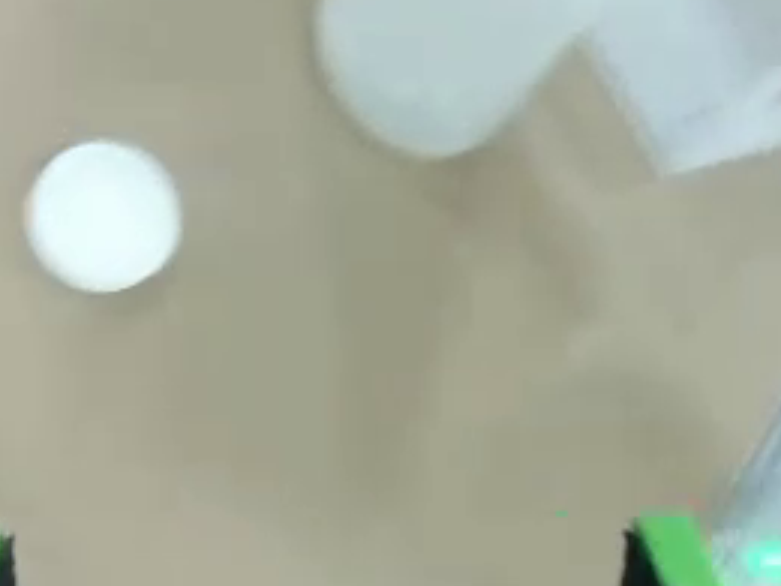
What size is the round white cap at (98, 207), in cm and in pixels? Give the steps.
True size ~ 5.5 cm
Edges: (68, 148), (137, 285)
Apparent size = sqrt((137 - 68)**2 + (285 - 148)**2) = 153 px
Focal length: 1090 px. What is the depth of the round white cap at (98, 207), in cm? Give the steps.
Depth = focal length * true size / apparent size = 1090 * 5.5 / 153 = 39.2 cm
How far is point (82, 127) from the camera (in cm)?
39.8
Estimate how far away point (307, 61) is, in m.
0.472
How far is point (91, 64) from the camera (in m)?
0.407
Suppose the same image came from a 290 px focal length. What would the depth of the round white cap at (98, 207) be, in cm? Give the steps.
Depth = focal length * true size / apparent size = 290 * 5.5 / 153 = 10.4 cm
